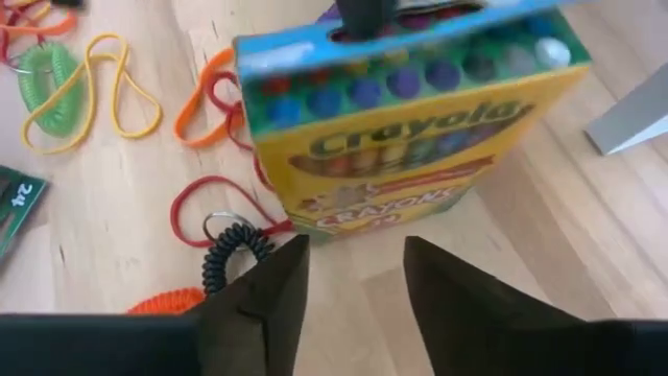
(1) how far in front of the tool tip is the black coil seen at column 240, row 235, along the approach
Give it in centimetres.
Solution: about 3.9 cm
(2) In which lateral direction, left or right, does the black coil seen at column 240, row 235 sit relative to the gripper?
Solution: left
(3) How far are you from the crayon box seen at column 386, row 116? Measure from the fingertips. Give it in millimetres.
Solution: about 54 mm
